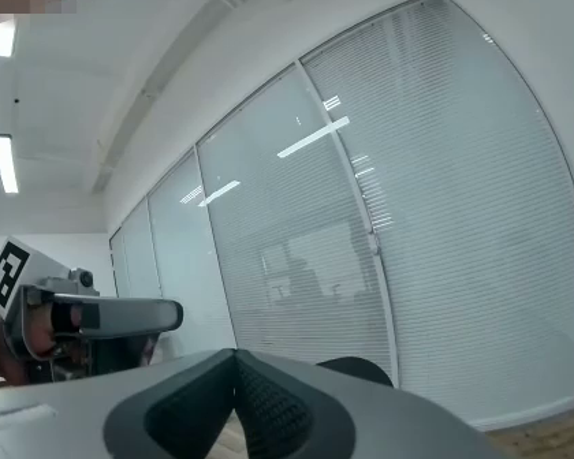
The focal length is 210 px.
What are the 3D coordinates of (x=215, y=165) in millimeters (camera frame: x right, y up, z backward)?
(-606, 567, -1698)

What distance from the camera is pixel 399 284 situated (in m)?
0.988

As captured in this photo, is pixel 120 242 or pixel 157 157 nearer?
pixel 157 157

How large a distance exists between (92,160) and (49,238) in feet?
5.628

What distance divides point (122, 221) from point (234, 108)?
2.784m

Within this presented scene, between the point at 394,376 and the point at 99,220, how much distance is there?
5027 mm

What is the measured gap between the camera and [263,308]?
4.647 feet

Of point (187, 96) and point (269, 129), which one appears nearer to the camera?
point (269, 129)

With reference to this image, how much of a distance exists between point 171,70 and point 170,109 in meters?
0.578

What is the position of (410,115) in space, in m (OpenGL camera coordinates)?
(0.653, 0.587, -0.975)

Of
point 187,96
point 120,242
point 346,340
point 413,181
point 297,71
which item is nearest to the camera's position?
point 413,181

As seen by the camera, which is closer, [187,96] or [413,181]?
[413,181]

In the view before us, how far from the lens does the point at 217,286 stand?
1.656m

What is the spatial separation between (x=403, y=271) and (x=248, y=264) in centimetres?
101.0

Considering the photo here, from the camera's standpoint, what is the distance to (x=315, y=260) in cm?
123.7

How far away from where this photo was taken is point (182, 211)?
194.6 cm

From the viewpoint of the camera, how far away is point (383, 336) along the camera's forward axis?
101.3 cm

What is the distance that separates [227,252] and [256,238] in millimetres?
318

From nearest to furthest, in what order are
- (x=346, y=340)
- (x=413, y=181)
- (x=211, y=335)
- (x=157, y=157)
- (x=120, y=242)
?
(x=413, y=181) < (x=346, y=340) < (x=211, y=335) < (x=157, y=157) < (x=120, y=242)

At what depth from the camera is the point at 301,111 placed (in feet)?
4.270

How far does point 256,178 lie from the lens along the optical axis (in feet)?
4.839

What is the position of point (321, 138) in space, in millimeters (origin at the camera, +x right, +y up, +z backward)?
(221, 547, -1231)

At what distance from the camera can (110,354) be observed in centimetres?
12.3
